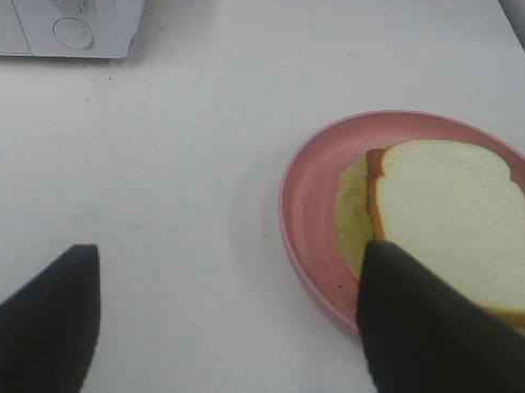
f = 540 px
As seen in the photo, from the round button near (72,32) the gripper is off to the right.
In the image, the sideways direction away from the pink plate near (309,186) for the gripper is left.
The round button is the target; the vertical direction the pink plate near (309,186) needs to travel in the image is up.
